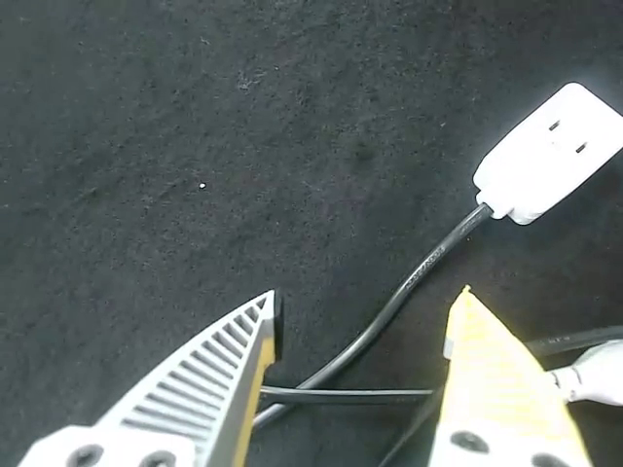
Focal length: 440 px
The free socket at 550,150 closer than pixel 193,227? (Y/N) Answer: Y.
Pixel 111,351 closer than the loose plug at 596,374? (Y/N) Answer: N.
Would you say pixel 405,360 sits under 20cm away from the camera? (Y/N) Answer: Y.
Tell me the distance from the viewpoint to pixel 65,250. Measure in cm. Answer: About 18.4cm.
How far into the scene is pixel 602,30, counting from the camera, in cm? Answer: About 18.8cm.
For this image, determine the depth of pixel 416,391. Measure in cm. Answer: About 15.5cm.
